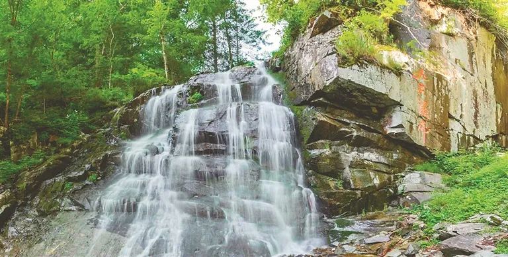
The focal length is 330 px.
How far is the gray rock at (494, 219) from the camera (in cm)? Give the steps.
Endpoints: (482, 215), (503, 222)
True size: about 33.1 cm
Size in the image = sqrt((503 - 482)^2 + (222 - 215)^2) = 22 px
Depth = focal length * true size / size in the image = 330 * 33.1 / 22 = 496.5 cm
